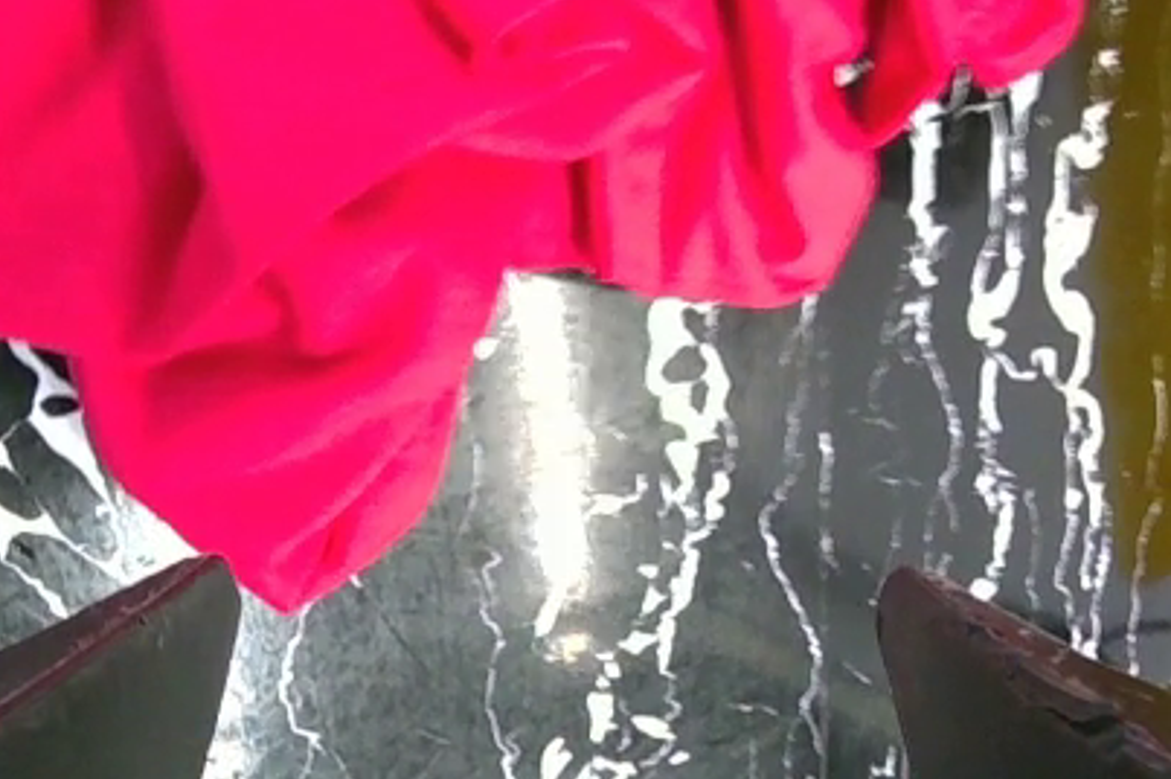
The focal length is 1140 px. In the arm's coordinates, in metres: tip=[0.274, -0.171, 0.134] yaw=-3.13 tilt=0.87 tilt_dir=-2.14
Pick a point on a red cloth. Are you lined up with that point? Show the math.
Red cloth: pixel (196, 74)
Spot straight below the gripper: (309, 473)
Error right in the image ≈ -0.022 m
Error up in the image ≈ 0.072 m
Image right, in the arm's axes = (cos(yaw), sin(yaw)) = (cos(-3.13), sin(-3.13)) = (-1.000, -0.012)
Image up, in the arm's axes = (-sin(yaw), cos(yaw)) = (0.012, -1.000)
Move = error right * image right + error up * image up = -0.022 * (-1.000, -0.012) + 0.072 * (0.012, -1.000) = (0.023, -0.072) m
New position = tip + move = (0.274, -0.171) + (0.023, -0.072) = (0.297, -0.243) m
Length of the move = sqrt(0.023^2 + (-0.072)^2) = 0.076 m
Lined up (within 0.02 m)? 0.076 >= 0.02, so no
